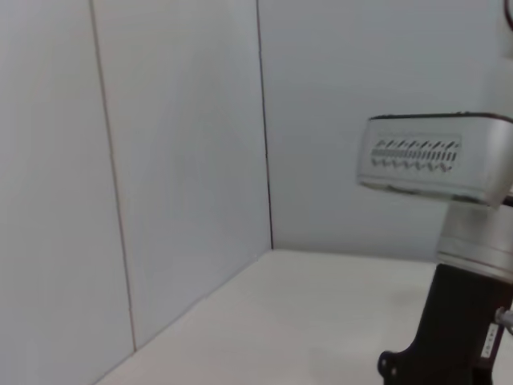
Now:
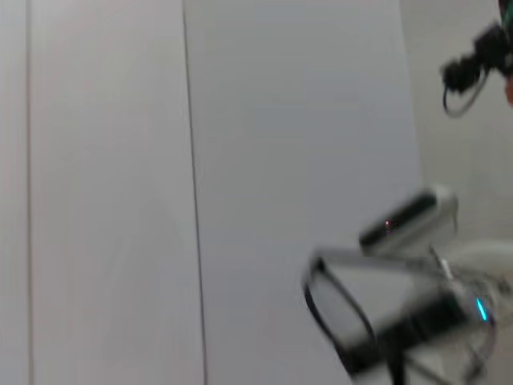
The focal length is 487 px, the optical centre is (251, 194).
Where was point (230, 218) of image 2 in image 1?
[295, 28]
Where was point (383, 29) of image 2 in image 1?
out of view
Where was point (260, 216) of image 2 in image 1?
[329, 25]
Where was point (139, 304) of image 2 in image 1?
[205, 115]
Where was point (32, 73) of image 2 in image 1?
out of view
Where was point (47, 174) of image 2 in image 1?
out of view
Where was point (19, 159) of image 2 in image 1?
out of view
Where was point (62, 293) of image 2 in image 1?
[132, 98]
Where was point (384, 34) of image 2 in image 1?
out of view
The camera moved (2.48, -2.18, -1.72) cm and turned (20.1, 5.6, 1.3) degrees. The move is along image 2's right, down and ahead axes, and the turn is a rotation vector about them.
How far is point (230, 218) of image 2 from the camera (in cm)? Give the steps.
Match in image 1: (295, 28)
Lens distortion: small
With the camera's turn undone = (295, 28) rotated by (-20.1, -5.6, -1.3) degrees = (244, 205)
Parallax in x = 244 - 230 = 14 px
Pixels from centre = 244 - 251 = -7 px
Depth = (focal length * move right - pixels from centre * move ahead) / parallax = (487 * 2.48 - (-7) * (-1.72)) / 14 = (1207.76 - 12.04) / 14 = 1195.72 / 14 = 85.4 cm
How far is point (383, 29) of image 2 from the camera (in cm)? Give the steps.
Match in image 1: out of view, so can't triangulate
Depth by eye ~ 86.9 cm
